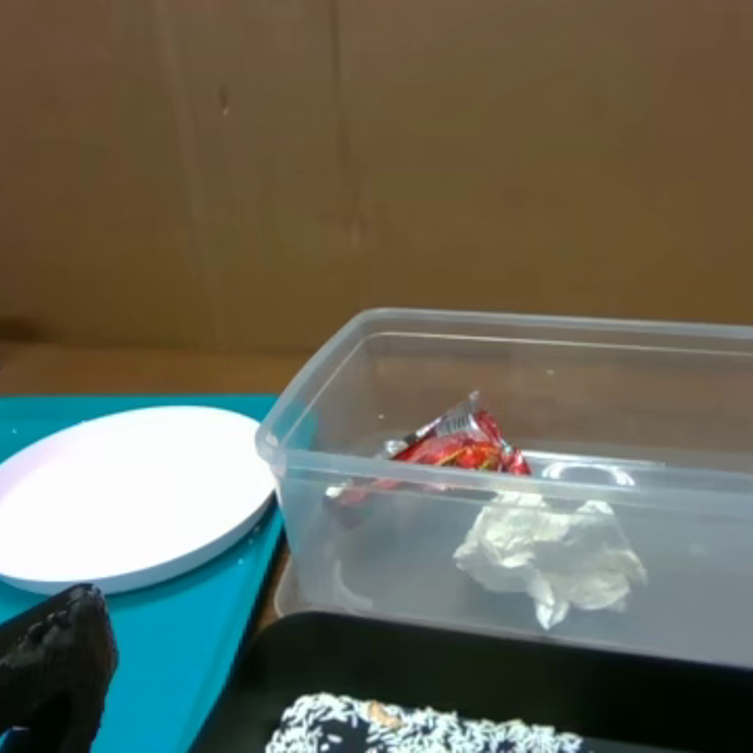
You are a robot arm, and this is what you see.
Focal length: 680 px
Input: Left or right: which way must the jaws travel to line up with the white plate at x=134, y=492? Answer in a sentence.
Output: The lateral correction needed for the white plate at x=134, y=492 is to the left.
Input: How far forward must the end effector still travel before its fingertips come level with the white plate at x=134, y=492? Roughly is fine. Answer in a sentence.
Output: Along the tool axis, the white plate at x=134, y=492 sits beyond the tool tip by 29 cm.
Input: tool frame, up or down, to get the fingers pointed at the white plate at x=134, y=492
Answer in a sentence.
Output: In the gripper's frame, the vertical direction toward the white plate at x=134, y=492 is down.
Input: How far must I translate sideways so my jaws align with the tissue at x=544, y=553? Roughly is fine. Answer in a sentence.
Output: The lateral move that lines the hand up with the tissue at x=544, y=553 is 5 cm right.
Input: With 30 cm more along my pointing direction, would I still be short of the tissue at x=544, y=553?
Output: No.
